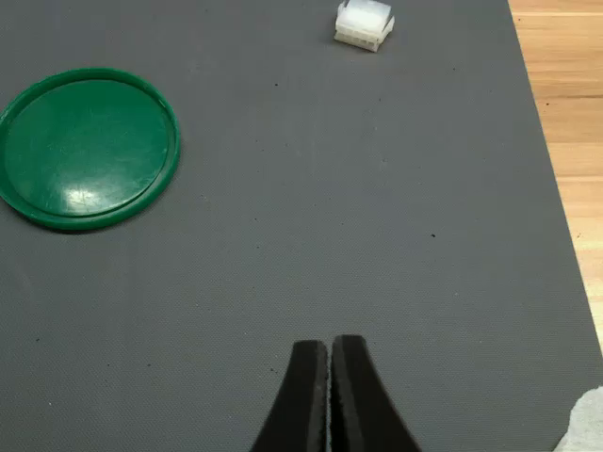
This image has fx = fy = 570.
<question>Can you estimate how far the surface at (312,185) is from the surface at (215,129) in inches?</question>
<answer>2.2</answer>
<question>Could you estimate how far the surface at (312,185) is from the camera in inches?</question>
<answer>10.6</answer>
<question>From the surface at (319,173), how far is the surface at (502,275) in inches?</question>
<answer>3.7</answer>
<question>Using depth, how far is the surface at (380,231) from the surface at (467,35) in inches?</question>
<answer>5.3</answer>
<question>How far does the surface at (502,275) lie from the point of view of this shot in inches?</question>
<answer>9.9</answer>
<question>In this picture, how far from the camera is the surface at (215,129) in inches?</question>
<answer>11.0</answer>
